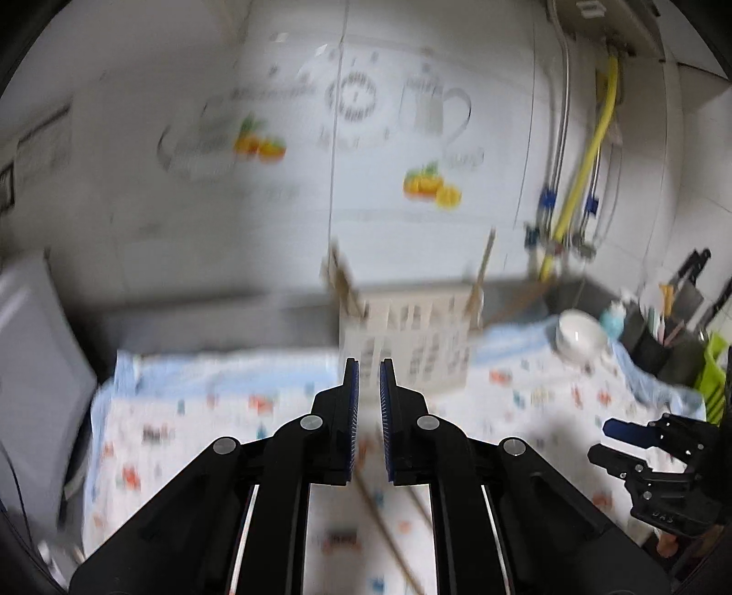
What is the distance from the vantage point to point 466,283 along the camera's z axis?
493 millimetres

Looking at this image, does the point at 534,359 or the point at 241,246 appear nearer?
the point at 241,246

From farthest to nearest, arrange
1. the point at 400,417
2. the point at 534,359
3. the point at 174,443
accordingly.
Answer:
the point at 534,359 > the point at 174,443 > the point at 400,417

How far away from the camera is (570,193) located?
453 millimetres

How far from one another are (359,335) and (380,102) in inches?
11.59

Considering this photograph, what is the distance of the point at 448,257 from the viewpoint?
0.455m

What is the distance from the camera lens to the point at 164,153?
253mm

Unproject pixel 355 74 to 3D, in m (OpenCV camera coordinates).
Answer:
(-0.017, -0.280, 0.276)

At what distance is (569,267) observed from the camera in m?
0.568

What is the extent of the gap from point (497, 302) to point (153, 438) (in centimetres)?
62.3

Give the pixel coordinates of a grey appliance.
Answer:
(32, 366)

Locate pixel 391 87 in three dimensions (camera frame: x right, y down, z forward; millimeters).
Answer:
(30, -274, 295)

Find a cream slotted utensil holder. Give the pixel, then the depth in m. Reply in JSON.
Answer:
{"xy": [407, 343], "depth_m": 0.320}

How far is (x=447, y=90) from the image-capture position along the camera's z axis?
312 mm

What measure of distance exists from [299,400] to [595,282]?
2.384ft

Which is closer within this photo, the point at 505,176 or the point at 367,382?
the point at 367,382

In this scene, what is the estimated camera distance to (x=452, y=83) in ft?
1.007

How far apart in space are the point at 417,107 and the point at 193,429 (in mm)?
527

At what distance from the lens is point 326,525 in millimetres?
219
